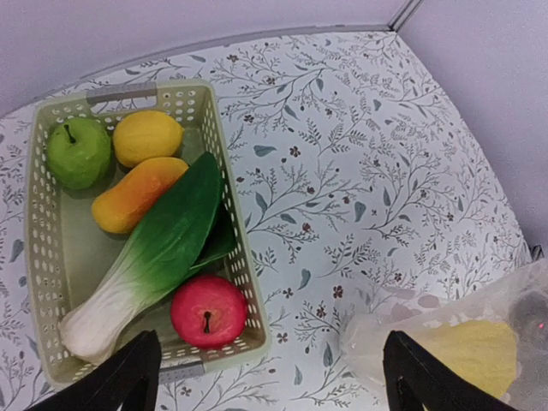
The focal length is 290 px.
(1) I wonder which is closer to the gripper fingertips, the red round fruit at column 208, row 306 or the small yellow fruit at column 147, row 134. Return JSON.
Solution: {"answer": "red round fruit"}
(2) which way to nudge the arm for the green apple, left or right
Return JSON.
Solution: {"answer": "left"}
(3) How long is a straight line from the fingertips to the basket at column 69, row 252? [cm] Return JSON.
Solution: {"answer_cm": 29.3}
